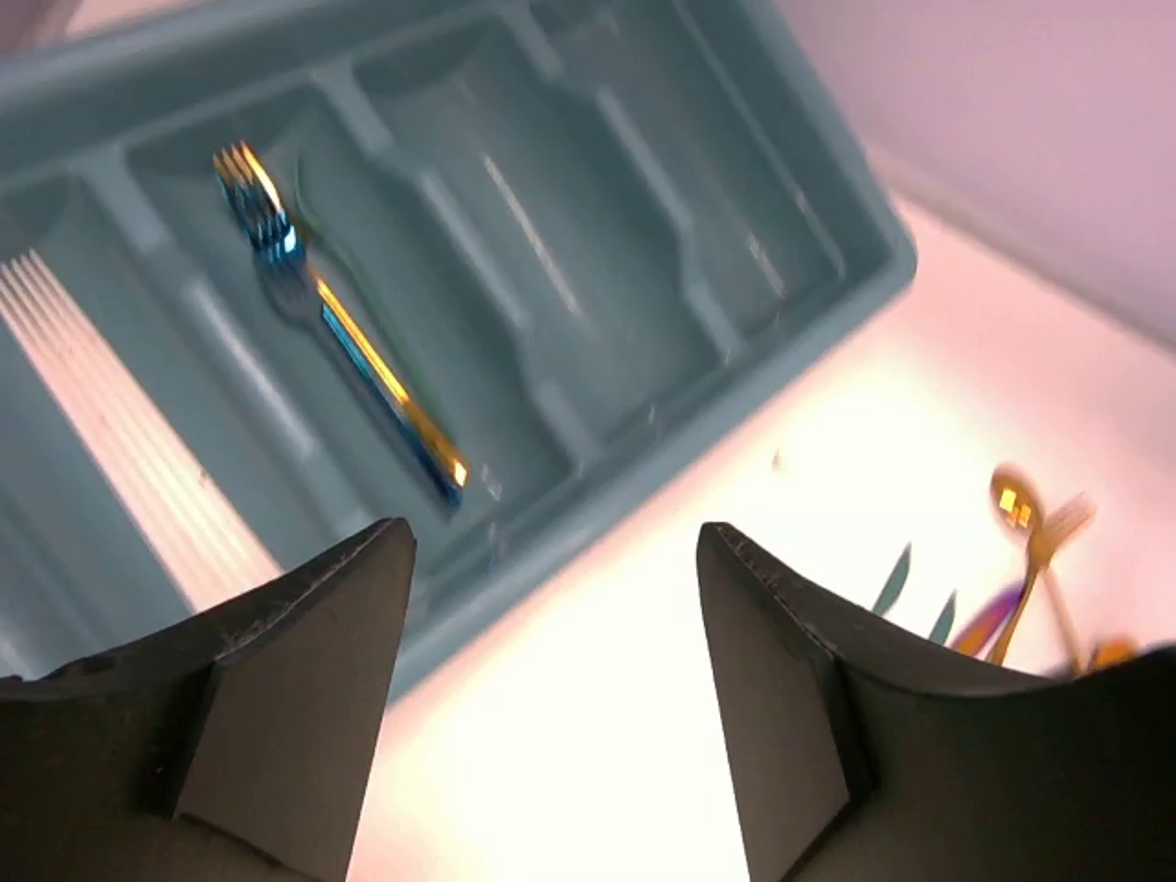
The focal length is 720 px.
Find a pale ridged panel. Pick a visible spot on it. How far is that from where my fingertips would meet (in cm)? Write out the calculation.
Where the fingertips would meet: at (554, 534), depth ≈ 14.9 cm
Pale ridged panel: at (113, 441), depth ≈ 34.0 cm
Ahead = object depth - fingertip depth = 34.0 - 14.9 = 19.1 cm
Right of the fingertips ≈ -21.8 cm
Down from the fingertips ≈ -2.2 cm
Distance = sqrt(ahead^2 + right^2 + down^2) = sqrt(19.1^2 + (-21.8)^2 + (-2.2)^2) = 29.1 cm
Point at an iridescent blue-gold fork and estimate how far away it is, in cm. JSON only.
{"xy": [350, 329], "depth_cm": 38.5}
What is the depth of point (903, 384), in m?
0.55
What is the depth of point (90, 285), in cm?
33.8
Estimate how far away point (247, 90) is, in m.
0.34
